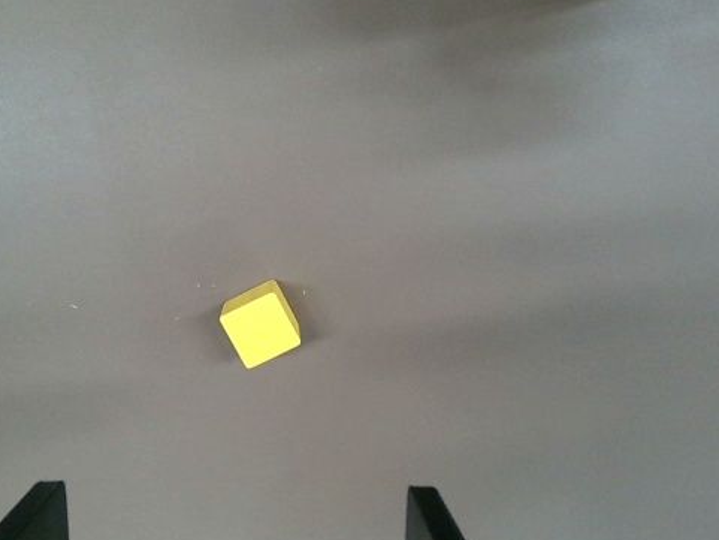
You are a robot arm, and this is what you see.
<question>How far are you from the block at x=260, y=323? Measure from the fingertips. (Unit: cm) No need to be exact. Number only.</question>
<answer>29</answer>
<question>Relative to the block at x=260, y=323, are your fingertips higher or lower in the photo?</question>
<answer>lower</answer>
